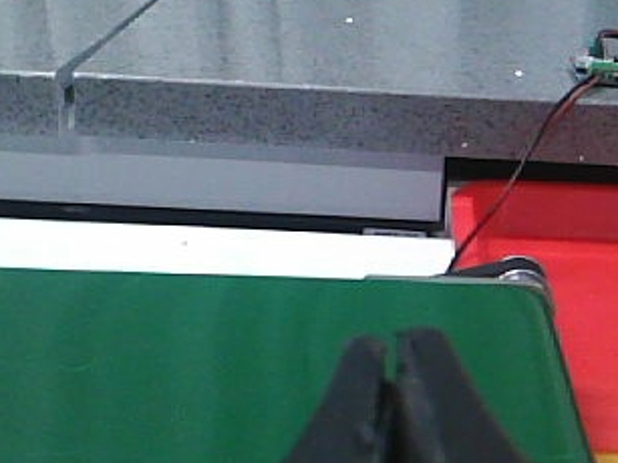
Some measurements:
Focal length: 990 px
> please estimate depth for the spot at pixel (486, 302)
15.7 inches
> Please report the distance between the lens and the spot at pixel (276, 113).
22.6 inches
> Tell me by how much the spot at pixel (49, 77) is farther from the camera than the spot at pixel (347, 327).
7.6 inches
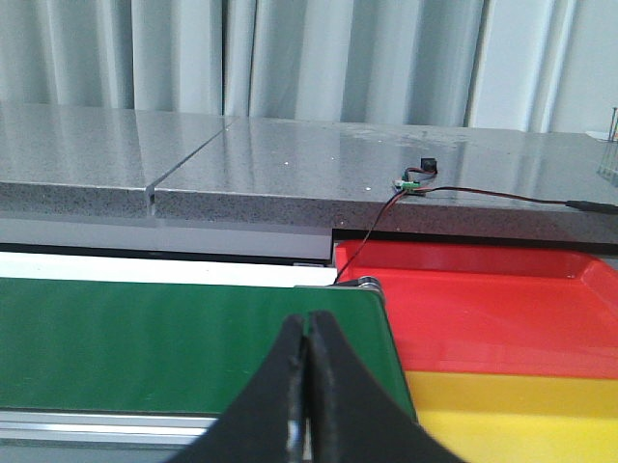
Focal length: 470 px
> please estimate depth for the spot at pixel (589, 35)
44.1 inches
> Please report the distance between the lens and the spot at pixel (88, 71).
48.6 inches
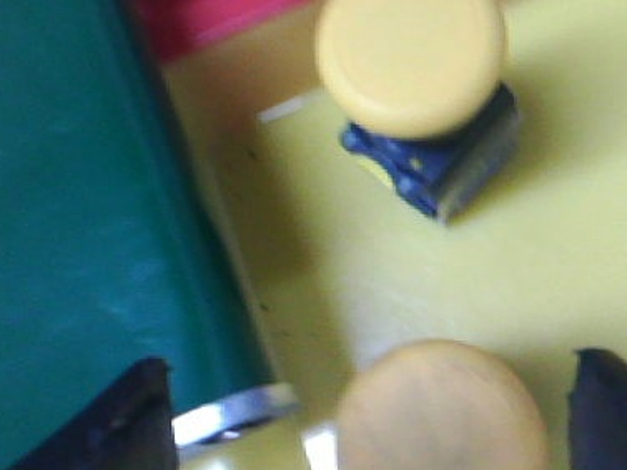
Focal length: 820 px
> please estimate depth for the spot at pixel (428, 352)
5.8 inches
> Please report the distance between the lens and the spot at pixel (74, 75).
7.3 inches
